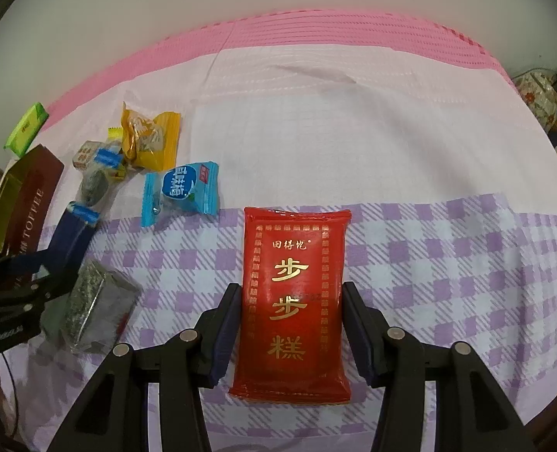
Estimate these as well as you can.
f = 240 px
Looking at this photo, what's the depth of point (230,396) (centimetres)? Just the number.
10.4
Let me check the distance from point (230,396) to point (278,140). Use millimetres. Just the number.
168
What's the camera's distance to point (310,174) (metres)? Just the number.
0.150
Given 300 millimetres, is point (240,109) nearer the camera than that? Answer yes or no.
yes
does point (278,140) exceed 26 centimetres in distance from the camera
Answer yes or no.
no
